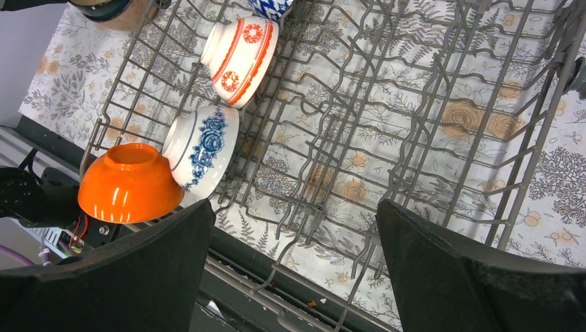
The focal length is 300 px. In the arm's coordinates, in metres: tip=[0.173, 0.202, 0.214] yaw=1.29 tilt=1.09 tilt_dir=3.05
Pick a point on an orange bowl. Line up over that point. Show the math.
Orange bowl: at (130, 193)
Going straight down, the gripper lands at: (356, 216)
Gap right in the image ≈ -0.227 m
Gap up in the image ≈ 0.024 m
Image right, in the arm's axes = (cos(yaw), sin(yaw)) = (cos(1.29), sin(1.29)) = (0.277, 0.961)
Image up, in the arm's axes = (-sin(yaw), cos(yaw)) = (-0.961, 0.277)
Move = gap right × image right + gap up × image up = -0.227 × (0.277, 0.961) + 0.024 × (-0.961, 0.277) = (-0.086, -0.211) m
New position = tip + move = (0.173, 0.202) + (-0.086, -0.211) = (0.087, -0.009) m
Distance to move = √((-0.086)² + (-0.211)²) = 0.228 m
Lined up to begin with (within 0.02 m)? 0.228 ≥ 0.02, so no
